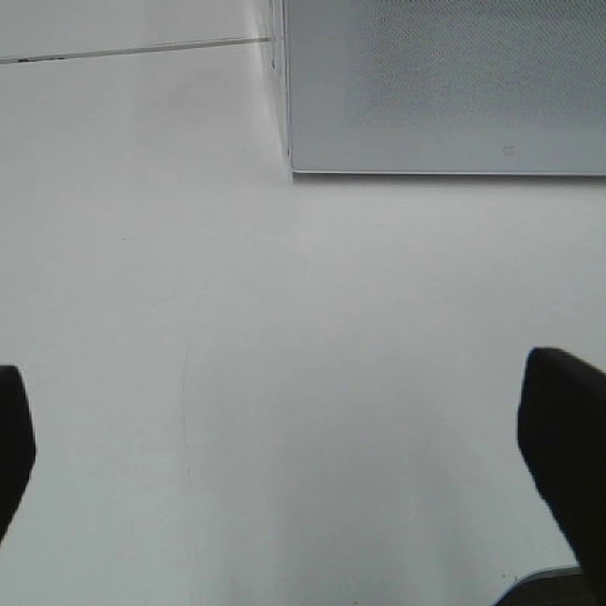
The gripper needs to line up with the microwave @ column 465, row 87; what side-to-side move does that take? Right 11.8 centimeters
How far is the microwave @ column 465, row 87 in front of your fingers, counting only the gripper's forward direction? 29.1 centimeters
